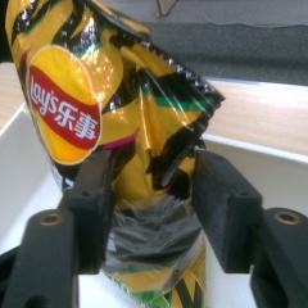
If you measured from the camera, would the point at column 89, row 293 or the point at column 163, row 161 be closer?
Answer: The point at column 163, row 161.
please estimate depth for the chip bag at column 100, row 82
Answer: 100 millimetres.
Tell me: the point at column 57, row 134 or the point at column 302, row 46, which is nearer the camera?
Answer: The point at column 57, row 134.
Please identify which of the point at column 89, row 41 and the point at column 248, row 67 is nearest the camera.
Answer: The point at column 89, row 41.
Estimate the camera's range to the point at column 143, row 132.
Answer: 96 millimetres.
How far do you reckon the point at column 248, row 67 is from the chip bag at column 100, row 82?
Answer: 1247 millimetres.
